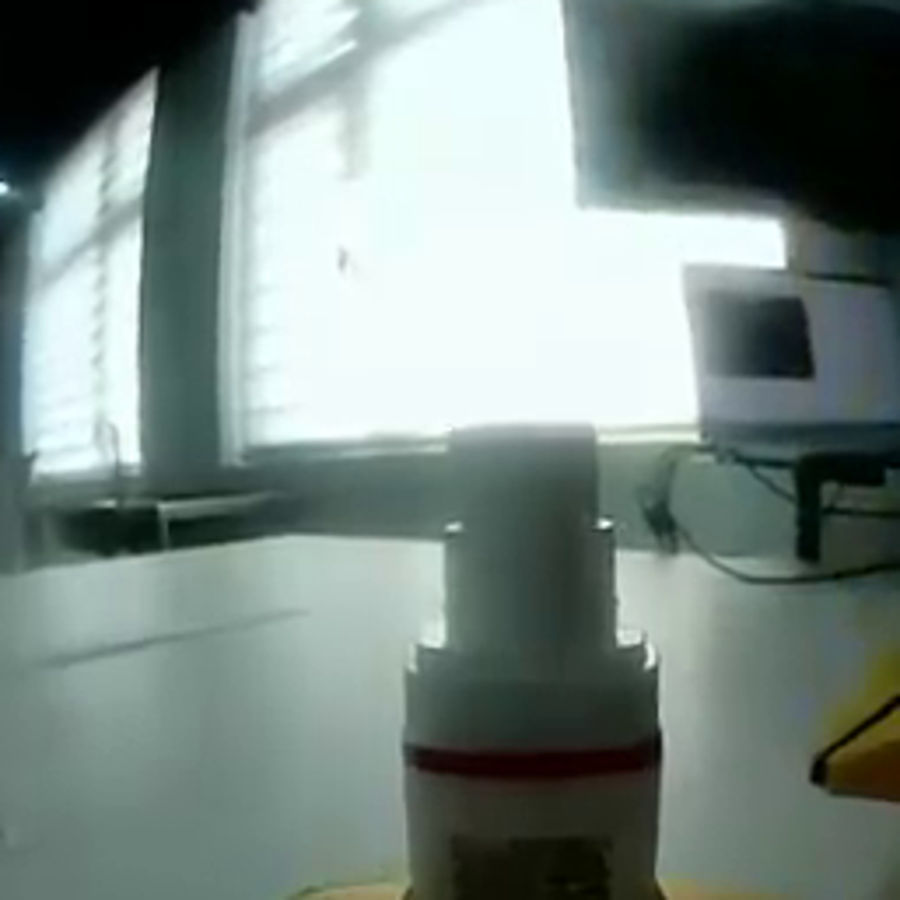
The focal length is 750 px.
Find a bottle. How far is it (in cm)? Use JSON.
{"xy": [530, 698], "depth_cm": 7.4}
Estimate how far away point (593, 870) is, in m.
0.07
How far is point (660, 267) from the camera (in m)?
1.34
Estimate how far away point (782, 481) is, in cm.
112.3
